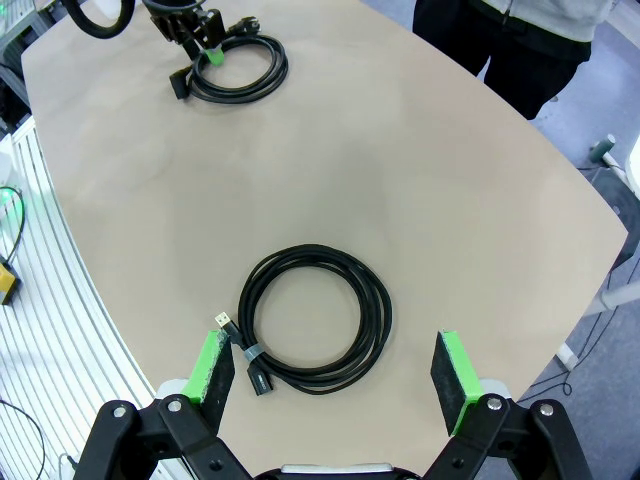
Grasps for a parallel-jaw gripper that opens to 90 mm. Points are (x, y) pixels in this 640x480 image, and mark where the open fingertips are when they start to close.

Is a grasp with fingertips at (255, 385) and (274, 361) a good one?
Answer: No

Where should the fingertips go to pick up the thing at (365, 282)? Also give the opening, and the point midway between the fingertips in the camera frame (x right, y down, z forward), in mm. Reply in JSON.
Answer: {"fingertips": [[311, 345], [337, 414]], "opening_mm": 77, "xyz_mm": [3, 135, 353]}

